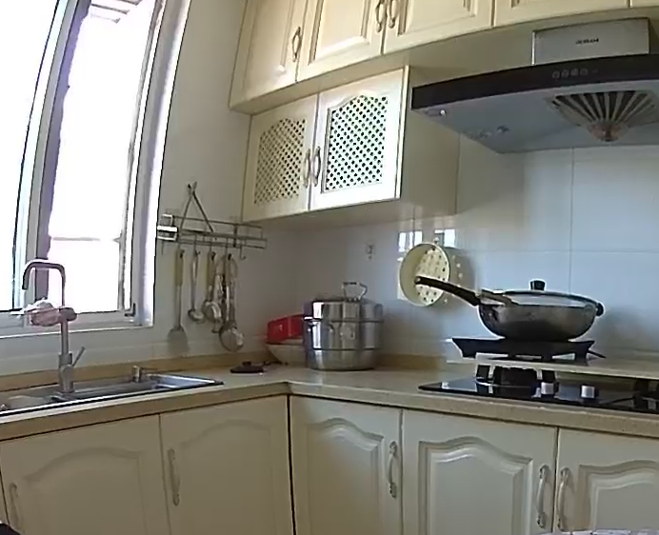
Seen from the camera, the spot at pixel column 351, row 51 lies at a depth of 180.1 cm.
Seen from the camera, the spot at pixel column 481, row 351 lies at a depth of 141.6 cm.
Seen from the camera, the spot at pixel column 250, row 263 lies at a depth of 227.1 cm.
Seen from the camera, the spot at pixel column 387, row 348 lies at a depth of 210.8 cm.
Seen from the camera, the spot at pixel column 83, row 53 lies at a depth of 191.4 cm.
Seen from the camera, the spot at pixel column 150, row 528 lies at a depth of 127.3 cm.
